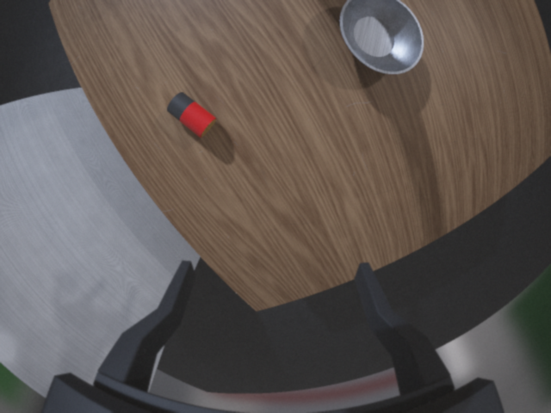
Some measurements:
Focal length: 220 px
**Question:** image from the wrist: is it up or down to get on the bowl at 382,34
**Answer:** up

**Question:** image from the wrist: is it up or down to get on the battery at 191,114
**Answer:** up

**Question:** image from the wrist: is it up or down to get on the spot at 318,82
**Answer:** up

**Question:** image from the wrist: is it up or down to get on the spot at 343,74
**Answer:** up

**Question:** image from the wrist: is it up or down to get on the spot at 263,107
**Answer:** up

